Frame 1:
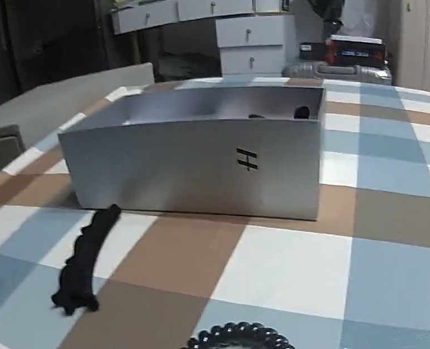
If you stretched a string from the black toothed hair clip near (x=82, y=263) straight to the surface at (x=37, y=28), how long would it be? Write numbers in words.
Two thousand four hundred two millimetres
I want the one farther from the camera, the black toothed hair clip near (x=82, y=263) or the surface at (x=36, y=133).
The surface at (x=36, y=133)
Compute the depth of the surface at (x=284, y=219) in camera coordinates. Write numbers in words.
Two hundred nine millimetres
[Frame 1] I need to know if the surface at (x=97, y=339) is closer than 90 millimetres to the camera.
No
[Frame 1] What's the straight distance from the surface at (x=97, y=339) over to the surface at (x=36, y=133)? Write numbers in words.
Four hundred nineteen millimetres
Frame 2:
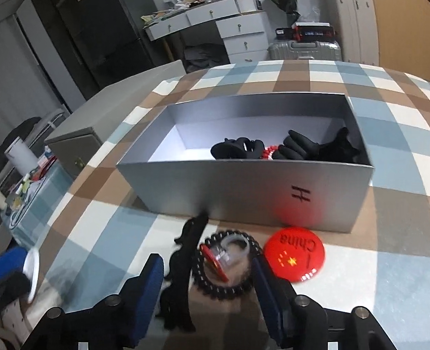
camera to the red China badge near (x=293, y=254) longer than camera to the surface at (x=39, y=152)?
No
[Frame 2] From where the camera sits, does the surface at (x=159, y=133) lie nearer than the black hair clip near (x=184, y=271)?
No
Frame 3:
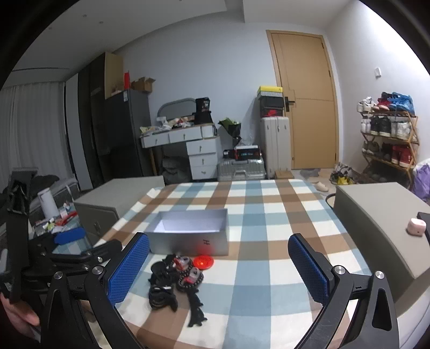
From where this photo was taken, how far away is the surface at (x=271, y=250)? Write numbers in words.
Three hundred twenty millimetres
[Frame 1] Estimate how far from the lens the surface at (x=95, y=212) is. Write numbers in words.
Two hundred twenty-nine millimetres
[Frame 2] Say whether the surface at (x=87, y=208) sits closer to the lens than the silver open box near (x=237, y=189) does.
No
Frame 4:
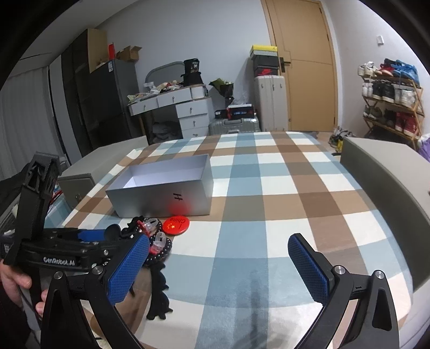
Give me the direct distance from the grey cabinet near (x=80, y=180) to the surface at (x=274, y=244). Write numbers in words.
Six hundred thirty-one millimetres
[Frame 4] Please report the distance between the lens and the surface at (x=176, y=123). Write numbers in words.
One thousand nine hundred ninety-one millimetres
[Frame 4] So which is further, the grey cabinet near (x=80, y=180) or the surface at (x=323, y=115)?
The surface at (x=323, y=115)
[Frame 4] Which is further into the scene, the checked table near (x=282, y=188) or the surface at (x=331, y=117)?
The surface at (x=331, y=117)
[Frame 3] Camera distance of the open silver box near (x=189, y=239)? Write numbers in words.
Three hundred eighteen millimetres
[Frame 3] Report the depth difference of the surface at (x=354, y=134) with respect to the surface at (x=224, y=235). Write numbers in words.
One thousand two hundred forty-nine millimetres
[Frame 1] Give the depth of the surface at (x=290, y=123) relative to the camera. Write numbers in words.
One hundred eighty-two millimetres
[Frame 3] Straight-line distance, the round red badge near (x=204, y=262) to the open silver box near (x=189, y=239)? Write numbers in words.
Fifty-five millimetres
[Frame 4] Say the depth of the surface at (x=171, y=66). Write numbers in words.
One thousand six hundred forty-four millimetres
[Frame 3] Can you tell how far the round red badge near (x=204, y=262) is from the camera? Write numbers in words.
Three hundred six millimetres
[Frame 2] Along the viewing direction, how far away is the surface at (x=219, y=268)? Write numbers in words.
One hundred twenty-one millimetres
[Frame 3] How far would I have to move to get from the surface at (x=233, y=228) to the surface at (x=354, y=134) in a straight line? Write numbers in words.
Two thousand two hundred thirteen millimetres
